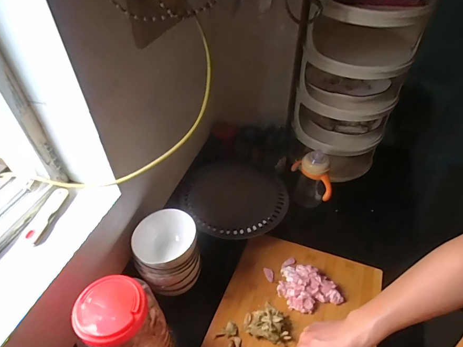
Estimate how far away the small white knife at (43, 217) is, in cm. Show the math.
Edges: (62, 188), (27, 242)
True size parallel to the image plane ≈ 9.8 cm
Apparent size = √((62 − 27)² + (242 − 188)²) = 64 px
Focal length ≈ 320 px
Depth = focal length × true size ÷ apparent size = 320 × 9.8 ÷ 64 = 49.0 cm
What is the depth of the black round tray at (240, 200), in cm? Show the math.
Edges: (178, 200), (289, 200)
True size parallel to the image plane ≈ 25.7 cm
Apparent size = 289 − 178 = 111 px
Depth = focal length × true size ÷ apparent size = 320 × 25.7 ÷ 111 = 74.1 cm
